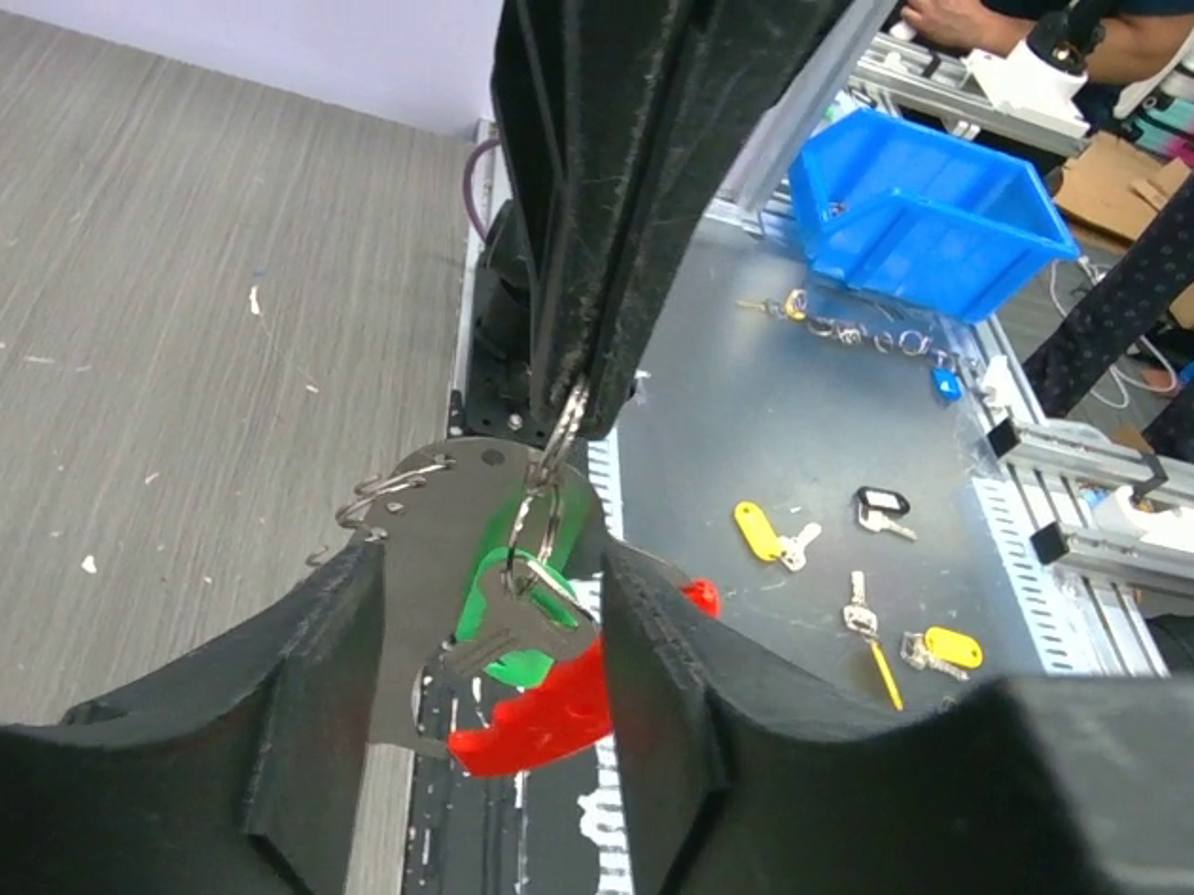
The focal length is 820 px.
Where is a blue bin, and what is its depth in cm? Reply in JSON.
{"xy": [933, 228], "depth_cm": 76.9}
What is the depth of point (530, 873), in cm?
41.7
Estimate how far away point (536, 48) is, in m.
0.140
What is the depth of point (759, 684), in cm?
8.1
